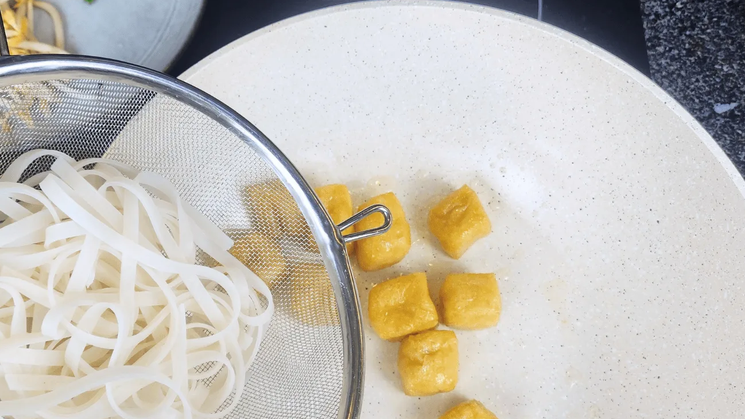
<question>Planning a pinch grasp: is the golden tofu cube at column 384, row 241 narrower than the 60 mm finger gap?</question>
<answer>Yes</answer>
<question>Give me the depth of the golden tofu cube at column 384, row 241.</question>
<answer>Approx. 383 mm</answer>
